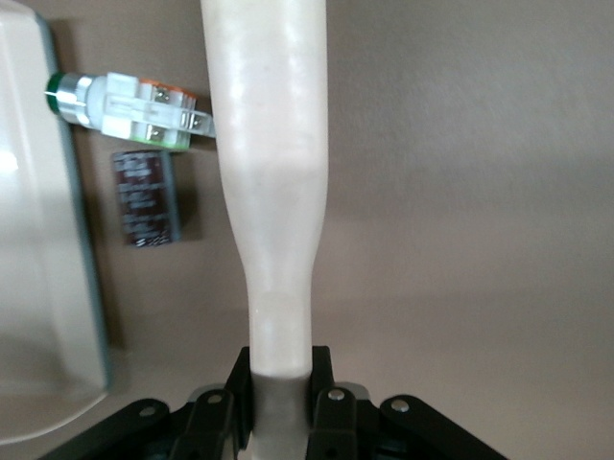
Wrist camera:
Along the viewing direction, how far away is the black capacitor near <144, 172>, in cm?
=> 19.8
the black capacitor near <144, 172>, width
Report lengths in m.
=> 0.029
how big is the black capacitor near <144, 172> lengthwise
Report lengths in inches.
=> 2.0
